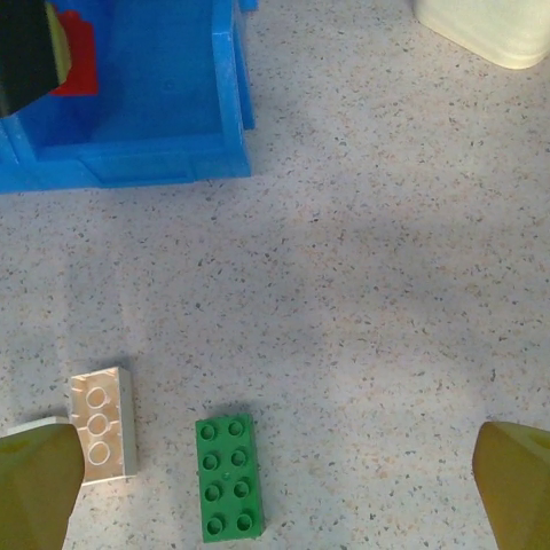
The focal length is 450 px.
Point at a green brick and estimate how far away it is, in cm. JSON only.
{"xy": [226, 440], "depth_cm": 25.4}
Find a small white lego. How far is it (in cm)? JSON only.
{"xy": [101, 395], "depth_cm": 27.0}
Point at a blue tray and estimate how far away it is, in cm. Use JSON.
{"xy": [170, 114], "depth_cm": 37.0}
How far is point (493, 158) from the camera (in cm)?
32.4
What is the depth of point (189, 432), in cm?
27.7
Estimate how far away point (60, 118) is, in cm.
32.5
